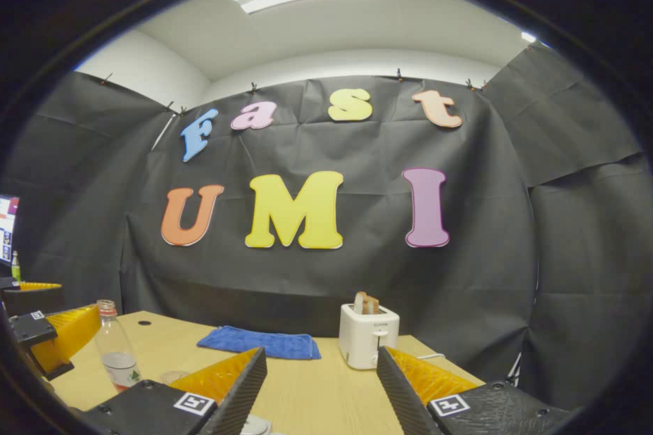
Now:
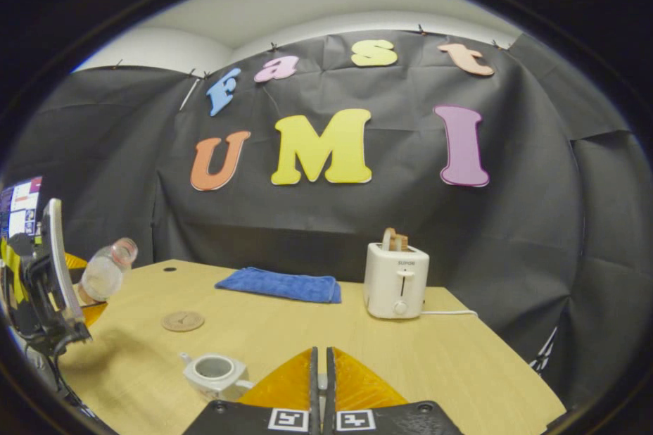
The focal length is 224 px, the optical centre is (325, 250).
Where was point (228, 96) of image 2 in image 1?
[203, 141]
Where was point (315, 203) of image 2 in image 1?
[289, 267]
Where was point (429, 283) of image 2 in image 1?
[399, 335]
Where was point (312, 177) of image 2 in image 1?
[286, 242]
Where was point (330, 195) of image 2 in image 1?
[303, 259]
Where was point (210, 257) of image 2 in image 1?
[180, 311]
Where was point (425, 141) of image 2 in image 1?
[392, 205]
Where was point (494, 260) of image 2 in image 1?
[455, 308]
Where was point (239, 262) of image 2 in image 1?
[212, 318]
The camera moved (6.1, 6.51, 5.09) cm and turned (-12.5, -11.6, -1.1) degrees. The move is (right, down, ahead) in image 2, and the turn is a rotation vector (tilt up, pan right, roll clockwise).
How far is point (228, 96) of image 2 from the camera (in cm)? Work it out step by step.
Same point in image 1: (203, 141)
Lens distortion: too large to triangulate
Depth ≈ 81.7 cm
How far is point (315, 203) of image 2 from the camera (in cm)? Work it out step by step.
Same point in image 1: (289, 267)
Lens distortion: too large to triangulate
Depth ≈ 71.7 cm
